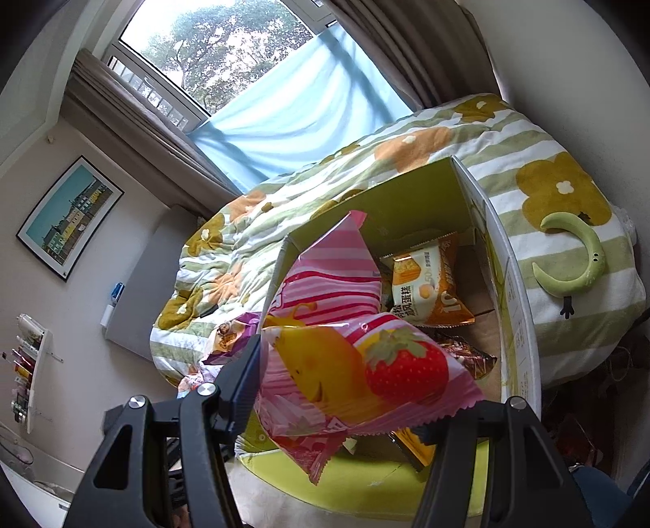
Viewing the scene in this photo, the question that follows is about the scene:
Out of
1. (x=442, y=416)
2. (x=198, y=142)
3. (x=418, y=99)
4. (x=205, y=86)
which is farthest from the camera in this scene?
(x=198, y=142)

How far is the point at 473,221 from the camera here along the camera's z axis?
10.05 inches

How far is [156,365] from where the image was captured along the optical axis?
3.352 feet

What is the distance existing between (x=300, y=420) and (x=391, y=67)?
1.32 m

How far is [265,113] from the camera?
4.084 feet

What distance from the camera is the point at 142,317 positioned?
45.62 inches

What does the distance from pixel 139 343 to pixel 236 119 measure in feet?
4.80

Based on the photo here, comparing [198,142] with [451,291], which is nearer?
[451,291]

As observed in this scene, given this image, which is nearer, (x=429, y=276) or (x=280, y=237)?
(x=429, y=276)

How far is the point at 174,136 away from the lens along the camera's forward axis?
47.43 inches

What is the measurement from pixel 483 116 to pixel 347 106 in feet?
2.61

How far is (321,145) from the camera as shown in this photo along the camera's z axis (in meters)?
1.40

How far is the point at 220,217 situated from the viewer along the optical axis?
53.75 inches

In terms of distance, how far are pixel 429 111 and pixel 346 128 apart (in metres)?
0.55

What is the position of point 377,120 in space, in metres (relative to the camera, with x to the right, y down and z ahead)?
(0.303, -0.915, 1.232)

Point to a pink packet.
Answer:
(345, 345)

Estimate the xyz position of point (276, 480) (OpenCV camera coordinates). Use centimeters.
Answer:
(-4.2, 17.5, 16.1)

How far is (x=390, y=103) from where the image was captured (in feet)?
3.73
